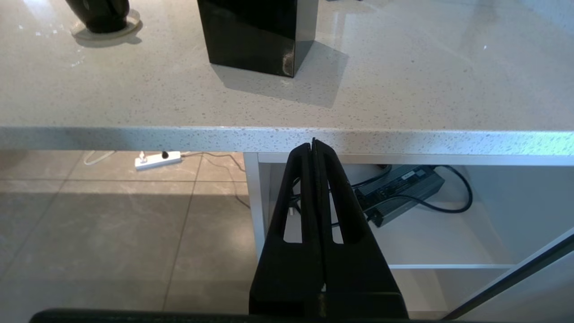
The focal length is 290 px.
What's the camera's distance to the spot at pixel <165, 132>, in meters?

Somewhere near 0.316m.

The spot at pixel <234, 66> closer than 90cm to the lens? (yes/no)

Yes.

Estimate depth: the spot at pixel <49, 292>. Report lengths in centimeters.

I'd say 104.9cm.

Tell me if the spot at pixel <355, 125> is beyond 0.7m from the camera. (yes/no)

No.

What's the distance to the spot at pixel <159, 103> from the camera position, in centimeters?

That's 34.2cm.

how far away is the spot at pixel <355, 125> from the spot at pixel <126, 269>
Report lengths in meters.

It comes to 1.151m.

